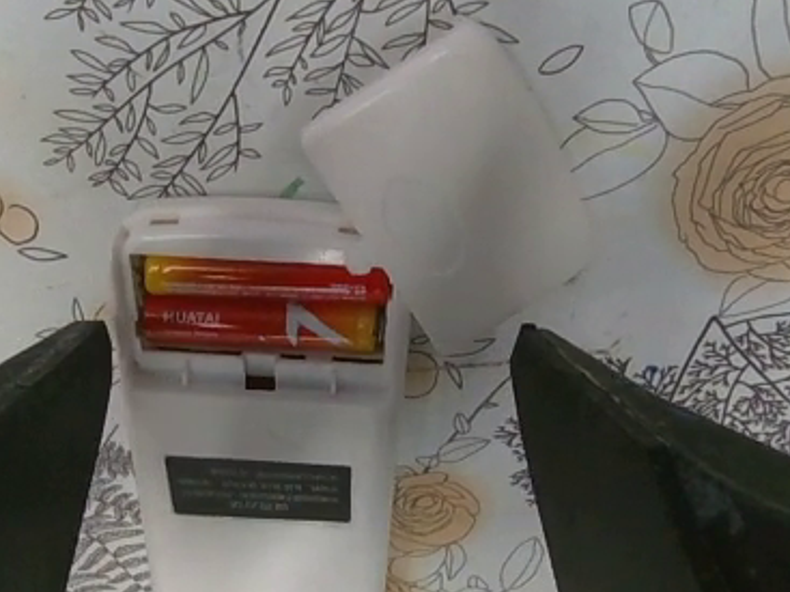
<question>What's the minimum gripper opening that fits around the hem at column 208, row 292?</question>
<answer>Not in frame</answer>
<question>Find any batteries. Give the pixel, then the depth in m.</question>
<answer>column 265, row 315, 0.152 m</answer>
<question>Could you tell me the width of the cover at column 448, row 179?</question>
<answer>Around 0.036 m</answer>
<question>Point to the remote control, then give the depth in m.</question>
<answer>column 255, row 545, 0.179 m</answer>
